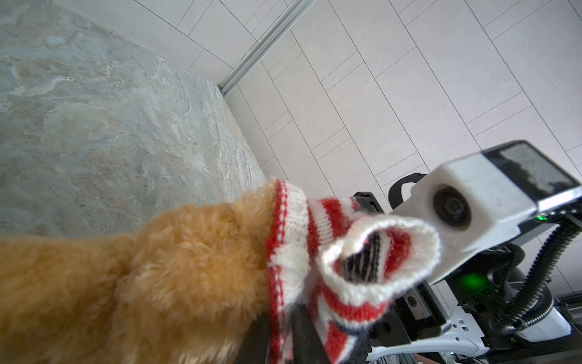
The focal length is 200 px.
distance from camera to the spot at (x=389, y=36): 0.58 meters
distance from camera to the spot at (x=329, y=348): 0.08 meters
sensor-to-spot at (x=196, y=160) distance: 0.47 meters
